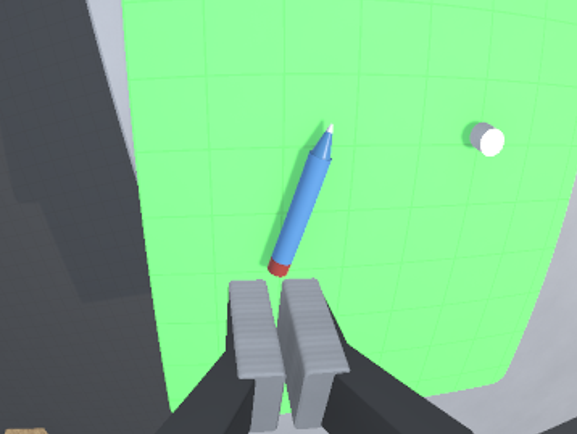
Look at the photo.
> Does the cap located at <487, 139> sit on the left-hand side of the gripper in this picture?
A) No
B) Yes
A) No
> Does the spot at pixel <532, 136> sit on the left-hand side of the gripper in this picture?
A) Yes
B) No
B) No
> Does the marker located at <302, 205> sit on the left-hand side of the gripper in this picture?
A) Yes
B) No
B) No
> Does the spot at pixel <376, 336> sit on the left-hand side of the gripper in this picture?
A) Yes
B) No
B) No
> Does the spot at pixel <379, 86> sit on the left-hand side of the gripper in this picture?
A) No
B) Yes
A) No
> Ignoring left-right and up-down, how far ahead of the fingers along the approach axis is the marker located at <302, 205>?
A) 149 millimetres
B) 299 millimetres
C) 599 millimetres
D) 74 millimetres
A) 149 millimetres
